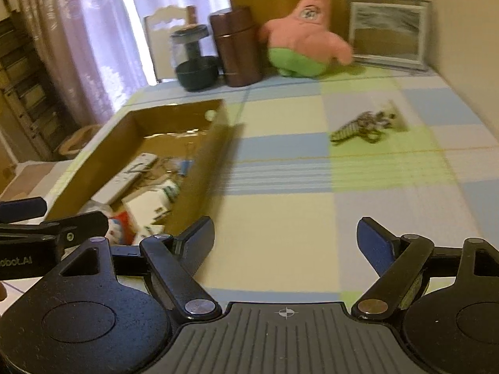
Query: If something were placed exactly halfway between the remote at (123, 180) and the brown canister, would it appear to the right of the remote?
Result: Yes
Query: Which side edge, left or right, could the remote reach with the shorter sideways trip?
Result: Left
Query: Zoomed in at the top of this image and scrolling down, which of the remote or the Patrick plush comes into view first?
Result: The Patrick plush
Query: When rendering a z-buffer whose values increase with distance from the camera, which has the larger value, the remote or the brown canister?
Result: The brown canister
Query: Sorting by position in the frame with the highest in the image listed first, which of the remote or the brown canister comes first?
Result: The brown canister
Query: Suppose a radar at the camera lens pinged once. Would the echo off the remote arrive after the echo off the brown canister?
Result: No
